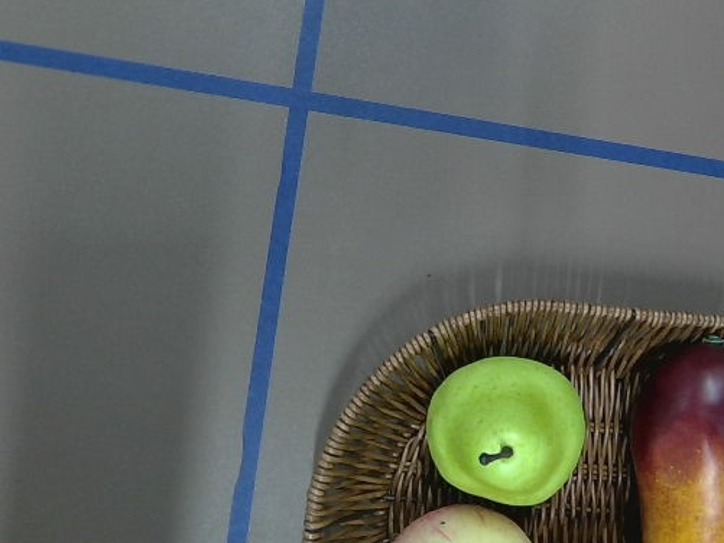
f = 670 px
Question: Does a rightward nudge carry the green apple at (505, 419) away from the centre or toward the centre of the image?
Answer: Away from the centre

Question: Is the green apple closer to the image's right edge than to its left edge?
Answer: Yes

